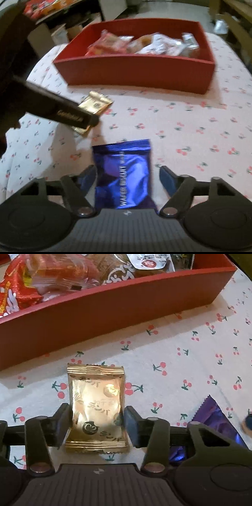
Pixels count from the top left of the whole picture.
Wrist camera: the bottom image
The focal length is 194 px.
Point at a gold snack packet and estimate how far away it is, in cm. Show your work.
Location: (96, 406)
Edges: (97, 451), (99, 365)
Apparent size = sqrt((99 - 97)**2 + (451 - 365)**2) = 86 px
Real size ~ 7.2 cm
Depth = focal length * real size / apparent size = 194 * 7.2 / 86 = 16.2 cm
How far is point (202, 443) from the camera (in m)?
0.07
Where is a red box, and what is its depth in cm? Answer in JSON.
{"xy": [88, 310], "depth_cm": 14.6}
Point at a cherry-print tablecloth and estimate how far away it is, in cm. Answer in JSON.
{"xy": [202, 357], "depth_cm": 19.1}
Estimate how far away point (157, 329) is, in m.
0.20
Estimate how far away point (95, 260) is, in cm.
18.9
